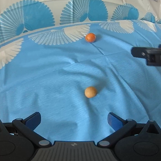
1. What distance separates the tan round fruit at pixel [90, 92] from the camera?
22.0 cm
